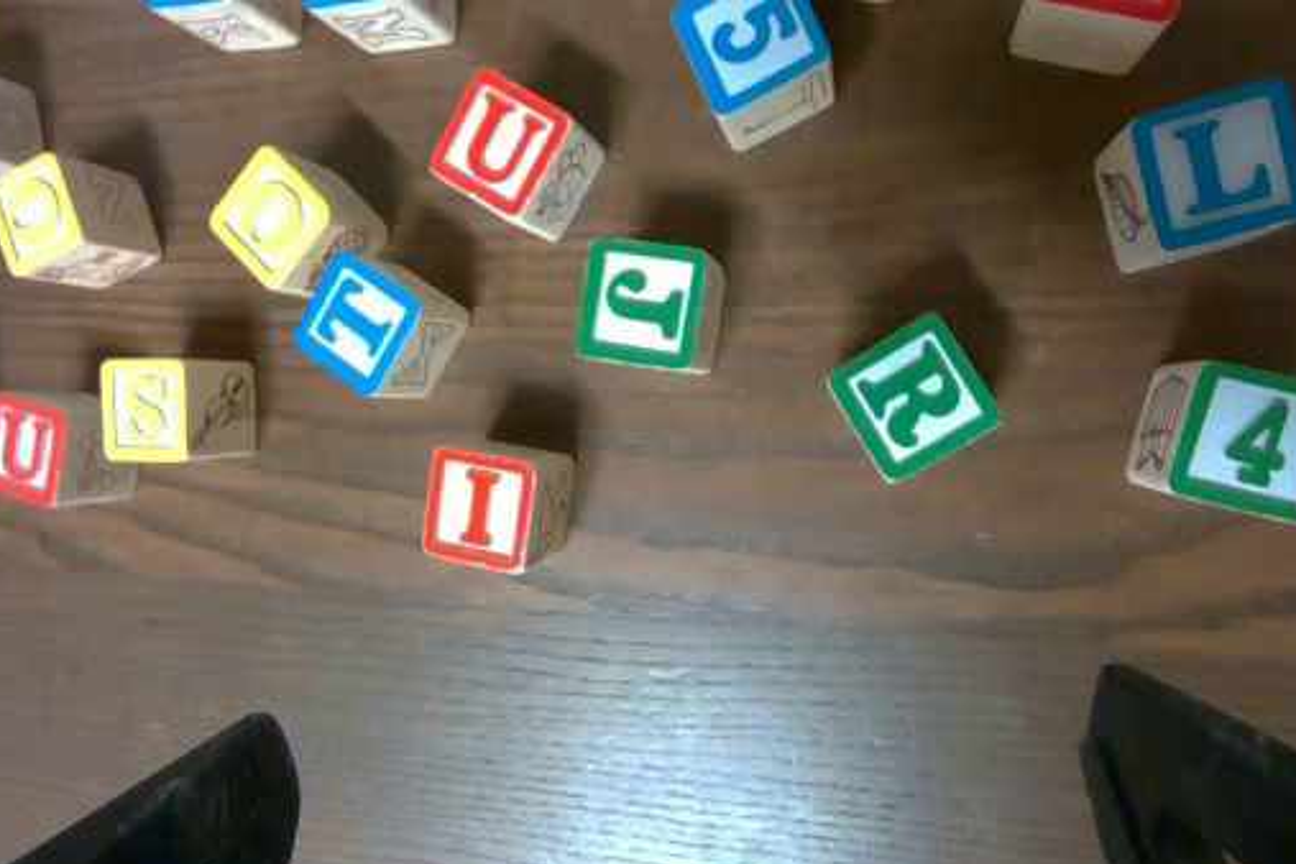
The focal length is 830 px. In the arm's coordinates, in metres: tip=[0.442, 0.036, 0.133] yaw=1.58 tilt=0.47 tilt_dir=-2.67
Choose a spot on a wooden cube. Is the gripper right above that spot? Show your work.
Wooden cube: at (1241, 430)
Where the gripper would land: (775, 577)
Error right in the picture ≈ 0.102 m
Error up in the picture ≈ 0.040 m
Picture right, in the arm's axes = (cos(yaw), sin(yaw)) = (cos(1.58), sin(1.58)) = (-0.009, 1.000)
Picture up, in the arm's axes = (-sin(yaw), cos(yaw)) = (-1.000, -0.009)
Move = error right × picture right + error up × picture up = 0.102 × (-0.009, 1.000) + 0.040 × (-1.000, -0.009) = (-0.041, 0.102) m
Target = tip + move = (0.442, 0.036) + (-0.041, 0.102) = (0.401, 0.138) m
Length of the move = √((-0.041)² + 0.102²) = 0.110 m
Lined up (within 0.02 m)? 0.110 ≥ 0.02, so no
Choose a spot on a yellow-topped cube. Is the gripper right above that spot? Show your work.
Yellow-topped cube: at (177, 405)
Where the gripper would land: (775, 577)
Error right in the picture ≈ -0.171 m
Error up in the picture ≈ 0.047 m
Picture right, in the arm's axes = (cos(yaw), sin(yaw)) = (cos(1.58), sin(1.58)) = (-0.009, 1.000)
Picture up, in the arm's axes = (-sin(yaw), cos(yaw)) = (-1.000, -0.009)
Move = error right × picture right + error up × picture up = -0.171 × (-0.009, 1.000) + 0.047 × (-1.000, -0.009) = (-0.045, -0.171) m
Target = tip + move = (0.442, 0.036) + (-0.045, -0.171) = (0.397, -0.135) m
Length of the move = √((-0.045)² + (-0.171)²) = 0.177 m
Lined up (within 0.02 m)? 0.177 ≥ 0.02, so no
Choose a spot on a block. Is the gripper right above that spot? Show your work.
Block: at (520, 157)
Where the gripper would land: (775, 577)
Error right in the picture ≈ -0.062 m
Error up in the picture ≈ 0.109 m
Picture right, in the arm's axes = (cos(yaw), sin(yaw)) = (cos(1.58), sin(1.58)) = (-0.009, 1.000)
Picture up, in the arm's axes = (-sin(yaw), cos(yaw)) = (-1.000, -0.009)
Move = error right × picture right + error up × picture up = -0.062 × (-0.009, 1.000) + 0.109 × (-1.000, -0.009) = (-0.108, -0.063) m
Target = tip + move = (0.442, 0.036) + (-0.108, -0.063) = (0.334, -0.027) m
Length of the move = √((-0.108)² + (-0.063)²) = 0.125 m
Lined up (within 0.02 m)? 0.125 ≥ 0.02, so no
